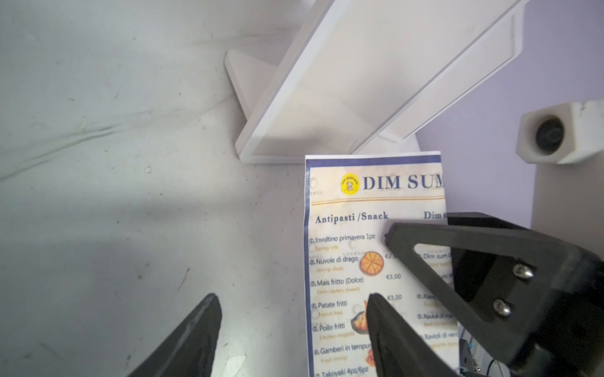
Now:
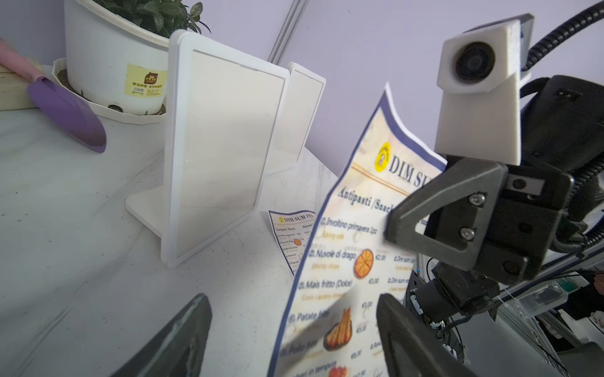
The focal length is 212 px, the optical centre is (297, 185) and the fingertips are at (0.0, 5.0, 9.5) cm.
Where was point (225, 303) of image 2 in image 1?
[276, 242]
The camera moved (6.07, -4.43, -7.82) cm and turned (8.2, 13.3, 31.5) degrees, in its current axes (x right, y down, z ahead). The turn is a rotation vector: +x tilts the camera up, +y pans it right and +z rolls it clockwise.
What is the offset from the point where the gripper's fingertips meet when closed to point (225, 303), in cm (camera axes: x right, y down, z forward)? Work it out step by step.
Match in image 1: (276, 242)
Lens distortion: small
Without the rotation = (276, 242) rotated by (-8.2, -13.3, -31.5) degrees = (270, 294)
Parallax in x = 270 - 225 = 45 px
Pixels from centre = 270 - 297 = -27 px
Depth = (focal length * move right - pixels from centre * move ahead) / parallax = (212 * 6.07 - (-27) * (-7.82)) / 45 = (1286.84 - 211.14) / 45 = 1075.7 / 45 = 23.9 cm
Right of the camera ≈ -8.2 cm
Down from the camera ≈ 12.4 cm
Offset = (right, down, depth) - fingertips = (-8.2, 12.4, 23.9) - (0.0, 5.0, 9.5) = (-8.2, 7.4, 14.4) cm
Between the fingers? no
